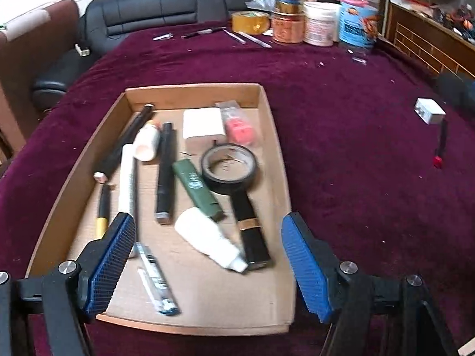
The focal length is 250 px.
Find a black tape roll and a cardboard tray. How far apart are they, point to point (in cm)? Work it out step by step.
Black tape roll: at (223, 151), depth: about 26.7 cm
Cardboard tray: at (216, 300), depth: about 16.5 cm
Offset in the image plane: about 11.3 cm
Depth offset = 26.7 - 16.5 = 10.2 cm
Distance = sqrt(offset in the image plane^2 + depth offset^2) = sqrt(11.3^2 + 10.2^2) = 15.2 cm
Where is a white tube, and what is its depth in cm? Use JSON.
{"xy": [203, 234], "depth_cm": 18.4}
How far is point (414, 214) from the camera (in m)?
0.191
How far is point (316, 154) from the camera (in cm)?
27.0
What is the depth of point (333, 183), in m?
0.237
